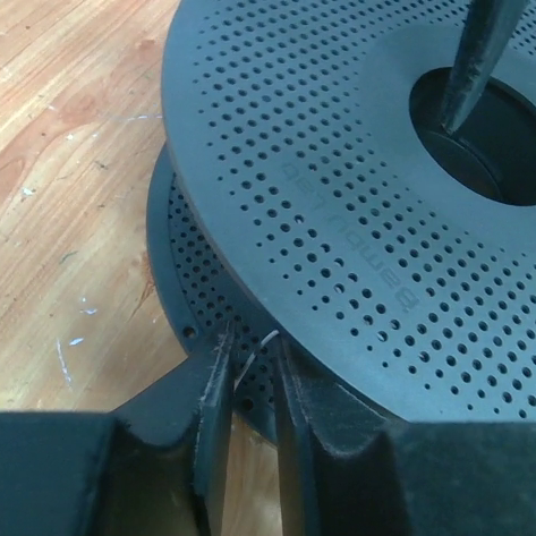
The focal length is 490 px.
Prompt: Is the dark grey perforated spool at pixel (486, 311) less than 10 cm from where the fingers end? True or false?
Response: True

